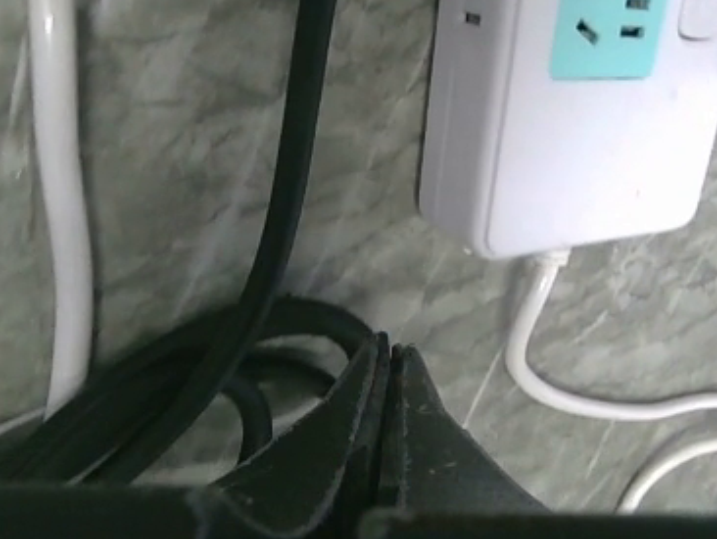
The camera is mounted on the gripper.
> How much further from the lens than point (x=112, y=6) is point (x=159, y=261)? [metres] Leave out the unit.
0.025
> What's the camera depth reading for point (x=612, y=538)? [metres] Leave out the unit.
0.032
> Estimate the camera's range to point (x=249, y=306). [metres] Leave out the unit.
0.166
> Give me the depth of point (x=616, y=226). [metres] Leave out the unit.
0.195
